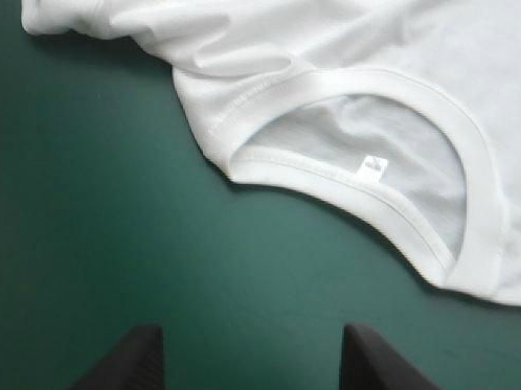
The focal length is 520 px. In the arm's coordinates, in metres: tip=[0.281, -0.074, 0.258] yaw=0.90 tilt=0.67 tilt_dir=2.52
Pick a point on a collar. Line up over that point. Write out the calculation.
Collar: at (474, 199)
Spot straight below the gripper: (270, 375)
Offset right in the image ~ 0.130 m
Offset up in the image ~ 0.101 m
Image right, in the arm's axes = (cos(yaw), sin(yaw)) = (cos(0.90), sin(0.90)) = (0.622, 0.783)
Image up, in the arm's axes = (-sin(yaw), cos(yaw)) = (-0.783, 0.622)
Move = offset right * image right + offset up * image up = 0.130 * (0.622, 0.783) + 0.101 * (-0.783, 0.622) = (0.002, 0.165) m
Goal = tip + move = (0.281, -0.074) + (0.002, 0.165) = (0.283, 0.091) m
Length of the move = sqrt(0.002**2 + 0.165**2) = 0.165 m
Already lined up (within 0.02 m)? 0.165 >= 0.02, so no
